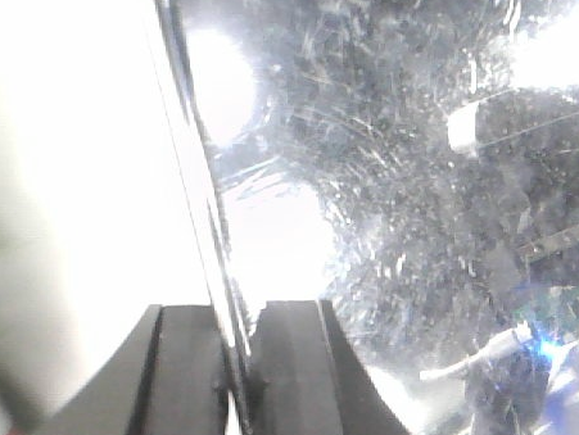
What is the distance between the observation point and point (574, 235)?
0.673 feet

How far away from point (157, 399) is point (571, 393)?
0.16 m

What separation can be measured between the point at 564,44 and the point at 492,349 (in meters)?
0.09

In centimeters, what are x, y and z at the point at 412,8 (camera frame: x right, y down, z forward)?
(3.6, -6.2, 18.7)

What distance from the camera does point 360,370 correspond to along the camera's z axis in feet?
0.32

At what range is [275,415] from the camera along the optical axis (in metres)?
0.09

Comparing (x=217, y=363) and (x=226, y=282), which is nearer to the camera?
(x=217, y=363)

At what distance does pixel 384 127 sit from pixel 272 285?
57 mm

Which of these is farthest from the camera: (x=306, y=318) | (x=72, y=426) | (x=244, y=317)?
(x=244, y=317)

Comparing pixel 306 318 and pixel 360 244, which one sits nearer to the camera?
pixel 306 318

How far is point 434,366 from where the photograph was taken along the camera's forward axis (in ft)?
0.63

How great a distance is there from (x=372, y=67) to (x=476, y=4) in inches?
1.44

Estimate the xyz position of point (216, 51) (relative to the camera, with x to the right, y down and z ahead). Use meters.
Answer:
(-0.020, -0.045, 0.170)

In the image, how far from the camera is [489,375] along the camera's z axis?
0.20 metres

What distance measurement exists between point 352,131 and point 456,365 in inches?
2.92

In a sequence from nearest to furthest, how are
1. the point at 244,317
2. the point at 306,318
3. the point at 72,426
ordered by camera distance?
the point at 72,426
the point at 306,318
the point at 244,317

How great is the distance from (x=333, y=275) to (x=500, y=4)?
0.311ft

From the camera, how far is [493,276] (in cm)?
19.7

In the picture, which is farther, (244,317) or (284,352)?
(244,317)

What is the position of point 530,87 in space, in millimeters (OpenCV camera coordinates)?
(73, -40, 198)

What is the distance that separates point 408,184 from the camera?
7.54 inches

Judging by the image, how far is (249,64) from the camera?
173mm

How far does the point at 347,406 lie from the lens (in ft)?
0.29
